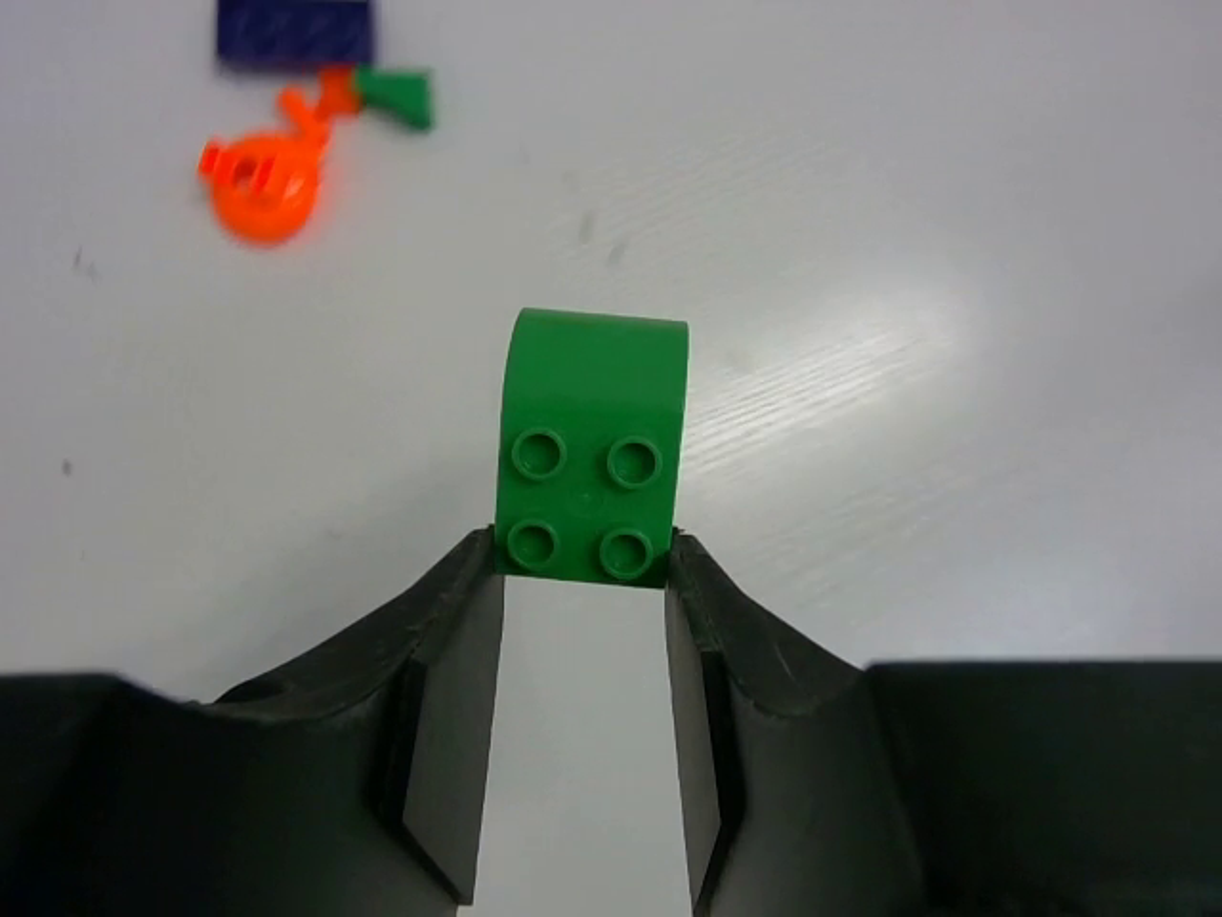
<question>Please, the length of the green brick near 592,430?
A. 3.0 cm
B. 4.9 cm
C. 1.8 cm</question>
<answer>B</answer>
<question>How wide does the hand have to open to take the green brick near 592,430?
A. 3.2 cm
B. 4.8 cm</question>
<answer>A</answer>
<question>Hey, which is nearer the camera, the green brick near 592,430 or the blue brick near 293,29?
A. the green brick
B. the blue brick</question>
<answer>A</answer>
